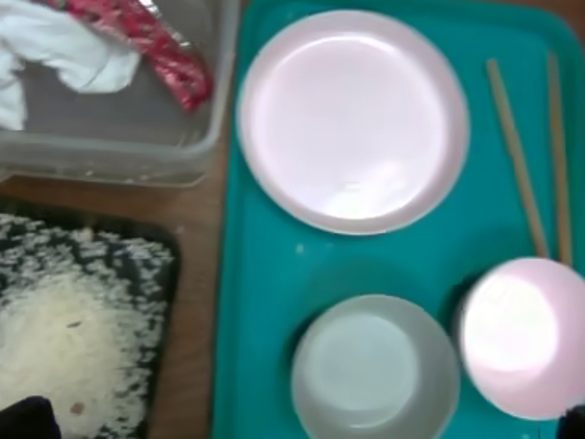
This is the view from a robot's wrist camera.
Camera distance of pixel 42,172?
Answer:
389 mm
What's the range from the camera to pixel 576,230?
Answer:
439 mm
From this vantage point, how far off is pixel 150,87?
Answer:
424 mm
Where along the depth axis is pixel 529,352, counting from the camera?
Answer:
415 mm
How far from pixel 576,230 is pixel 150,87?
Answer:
375 mm
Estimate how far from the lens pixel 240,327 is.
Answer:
403 mm
